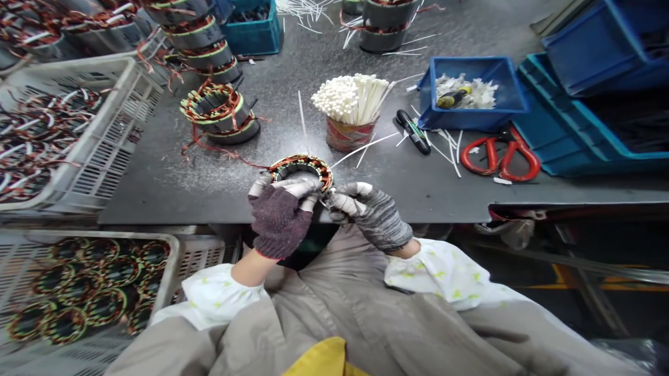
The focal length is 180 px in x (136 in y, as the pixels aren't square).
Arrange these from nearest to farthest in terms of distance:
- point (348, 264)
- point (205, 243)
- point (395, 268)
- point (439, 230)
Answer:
point (395, 268), point (348, 264), point (205, 243), point (439, 230)

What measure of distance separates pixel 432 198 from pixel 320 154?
0.761ft

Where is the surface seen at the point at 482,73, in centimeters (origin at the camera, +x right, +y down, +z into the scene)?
(31.5, -32.9, 45.4)

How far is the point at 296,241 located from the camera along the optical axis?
240 millimetres

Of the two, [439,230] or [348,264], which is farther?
[439,230]

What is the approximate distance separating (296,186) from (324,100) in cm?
17.3

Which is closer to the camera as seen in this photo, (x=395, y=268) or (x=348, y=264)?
(x=395, y=268)

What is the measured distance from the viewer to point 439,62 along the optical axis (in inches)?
16.65

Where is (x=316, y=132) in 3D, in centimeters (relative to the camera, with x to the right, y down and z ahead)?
(-4.2, -16.2, 40.1)

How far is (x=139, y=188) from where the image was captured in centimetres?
33.0

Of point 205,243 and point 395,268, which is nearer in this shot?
point 395,268

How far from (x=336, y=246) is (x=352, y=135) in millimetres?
367

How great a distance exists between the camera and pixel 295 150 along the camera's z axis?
0.381 meters

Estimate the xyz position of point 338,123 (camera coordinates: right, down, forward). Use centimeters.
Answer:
(0.4, -13.8, 30.2)

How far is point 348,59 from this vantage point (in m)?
0.509

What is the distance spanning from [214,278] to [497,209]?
2.384 feet

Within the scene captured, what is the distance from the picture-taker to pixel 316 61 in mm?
505

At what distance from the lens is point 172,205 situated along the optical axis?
1.049 feet

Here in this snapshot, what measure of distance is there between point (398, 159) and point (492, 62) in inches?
13.48

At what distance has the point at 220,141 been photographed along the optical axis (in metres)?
0.374

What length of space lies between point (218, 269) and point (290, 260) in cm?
28.6

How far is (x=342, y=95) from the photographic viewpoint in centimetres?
25.2

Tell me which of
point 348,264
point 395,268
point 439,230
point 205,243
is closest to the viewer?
point 395,268
